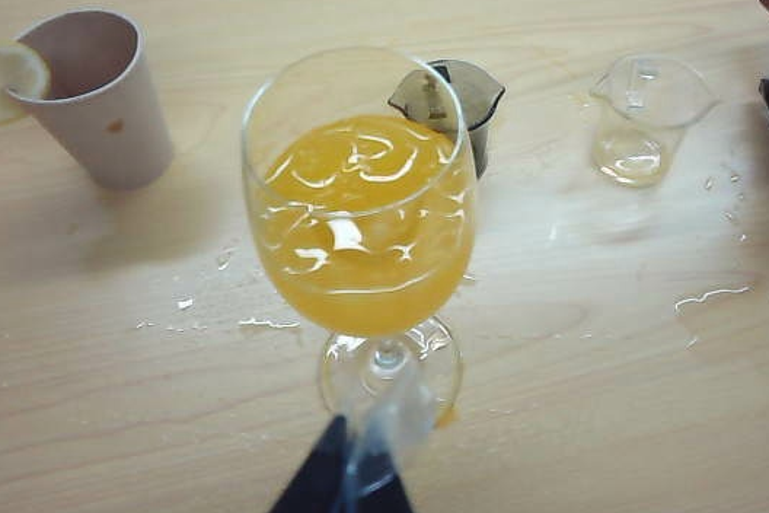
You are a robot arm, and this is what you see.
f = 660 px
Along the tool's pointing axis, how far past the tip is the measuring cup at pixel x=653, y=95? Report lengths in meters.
For the fingertips to be even with the measuring cup at pixel x=653, y=95, the arm must advance 0.369 meters.

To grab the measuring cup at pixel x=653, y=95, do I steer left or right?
Compared with the jaws, the measuring cup at pixel x=653, y=95 is off to the right.

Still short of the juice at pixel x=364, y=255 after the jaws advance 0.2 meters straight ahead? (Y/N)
N

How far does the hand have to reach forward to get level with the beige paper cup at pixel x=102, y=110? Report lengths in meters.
For the fingertips to be even with the beige paper cup at pixel x=102, y=110, the arm must advance 0.265 meters.

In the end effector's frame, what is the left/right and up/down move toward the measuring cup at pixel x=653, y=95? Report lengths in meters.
The in-plane displacement from the gripper axis to the measuring cup at pixel x=653, y=95 amounts to 0.170 meters right and 0.094 meters down.

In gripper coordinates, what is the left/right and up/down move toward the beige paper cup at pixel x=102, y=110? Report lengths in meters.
The in-plane displacement from the gripper axis to the beige paper cup at pixel x=102, y=110 amounts to 0.163 meters left and 0.062 meters down.

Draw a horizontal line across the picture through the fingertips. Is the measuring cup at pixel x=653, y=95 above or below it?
In the picture, the measuring cup at pixel x=653, y=95 is above the fingertips.

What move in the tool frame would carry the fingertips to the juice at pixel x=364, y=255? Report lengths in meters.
The hand-frame displacement from the fingertips to the juice at pixel x=364, y=255 is 0.008 meters left, 0.040 meters down and 0.101 meters forward.

